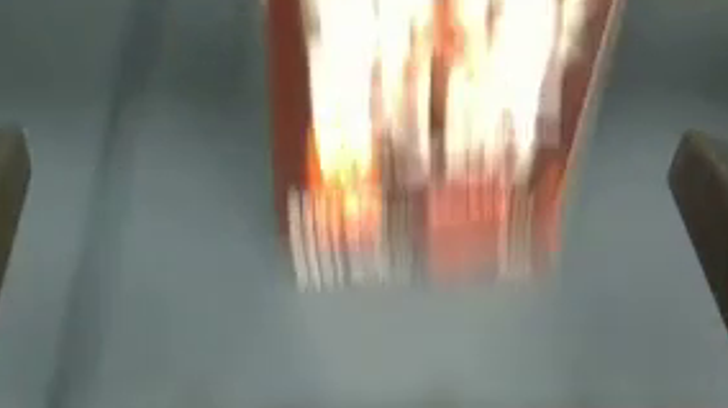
measured depth of the spot at (683, 270) (inches) ... 11.0
3D distance between the spot at (55, 252) and the spot at (55, 3) (inches) ... 6.1
the spot at (344, 275) observed depth (inches) ... 10.6
sensor-to-spot at (257, 168) distance (inches) ... 11.9
the spot at (55, 252) range from camera (inches) ... 10.7
Euclidean distance the spot at (257, 168) to the spot at (460, 57) (inches) ... 3.6
viewer distance to the spot at (55, 3) (inches) ... 14.7
deeper of the spot at (460, 57) and the spot at (57, 132) ... spot at (57, 132)
